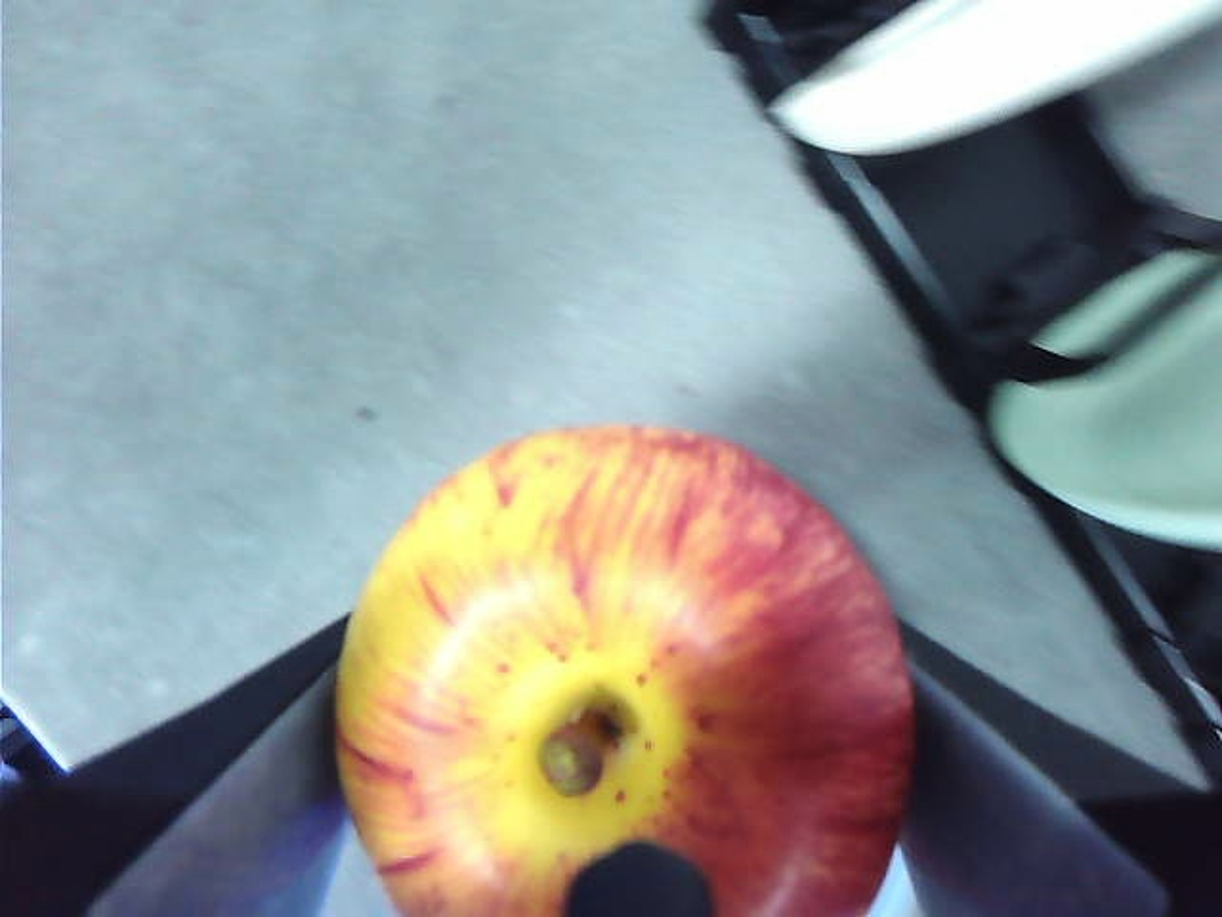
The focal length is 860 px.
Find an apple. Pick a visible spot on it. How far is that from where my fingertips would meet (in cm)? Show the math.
Where the fingertips would meet: pixel (625, 622), depth ≈ 13.4 cm
Apple: pixel (627, 671), depth ≈ 8.4 cm
Forward = object depth − fingertip depth = 8.4 − 13.4 = -5.0 cm
Right of the fingertips ≈ 0.0 cm
Down from the fingertips ≈ -0.5 cm
Total distance = √(forward² + right² + down²) = √((-5.0)² + 0.0² + (-0.5)²) = 5.0 cm
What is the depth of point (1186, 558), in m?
0.349
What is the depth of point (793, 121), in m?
0.317
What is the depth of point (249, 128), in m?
0.315
